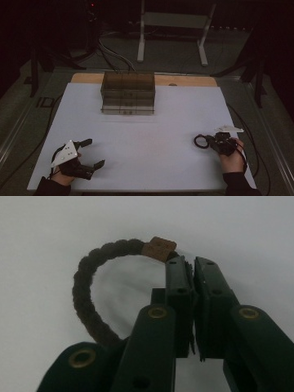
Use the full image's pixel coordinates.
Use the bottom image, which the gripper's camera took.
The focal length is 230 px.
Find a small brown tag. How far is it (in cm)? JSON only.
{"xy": [160, 247], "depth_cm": 10.0}
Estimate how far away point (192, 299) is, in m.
0.08
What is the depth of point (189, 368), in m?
0.12
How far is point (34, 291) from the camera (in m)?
0.14
